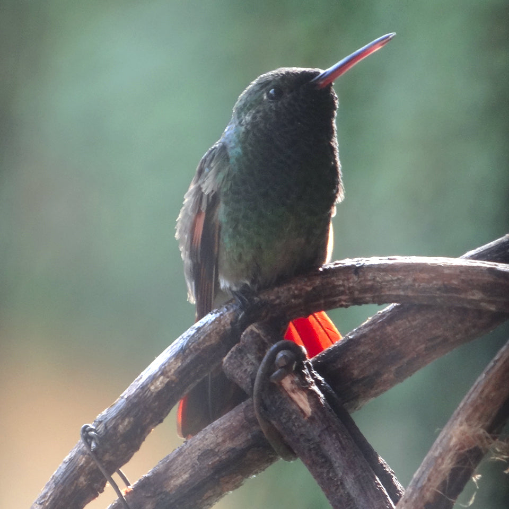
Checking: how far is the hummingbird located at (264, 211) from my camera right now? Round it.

19 centimetres

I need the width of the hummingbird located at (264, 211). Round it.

3 centimetres

